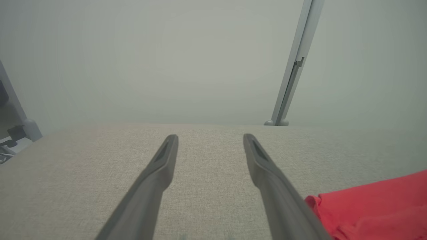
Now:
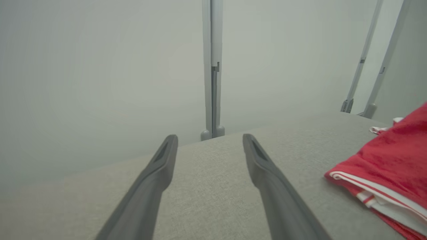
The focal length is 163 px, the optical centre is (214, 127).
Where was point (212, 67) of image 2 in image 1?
[295, 62]
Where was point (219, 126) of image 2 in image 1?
[283, 120]
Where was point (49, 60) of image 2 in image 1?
[170, 34]
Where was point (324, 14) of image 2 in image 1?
out of view
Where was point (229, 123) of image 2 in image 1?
[294, 120]
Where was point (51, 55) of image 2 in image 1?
[172, 31]
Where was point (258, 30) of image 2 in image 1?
[353, 32]
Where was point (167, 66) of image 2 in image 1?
[255, 54]
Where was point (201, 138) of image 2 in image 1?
[264, 127]
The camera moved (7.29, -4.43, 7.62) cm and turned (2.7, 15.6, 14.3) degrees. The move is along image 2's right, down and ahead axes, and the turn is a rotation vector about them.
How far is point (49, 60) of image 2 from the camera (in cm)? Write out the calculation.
Match in image 1: (170, 34)
Lens distortion: too large to triangulate
Estimated depth ~ 38.5 cm
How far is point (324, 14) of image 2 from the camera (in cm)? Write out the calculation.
Match in image 1: out of view, so can't triangulate
Estimated depth ~ 73.9 cm
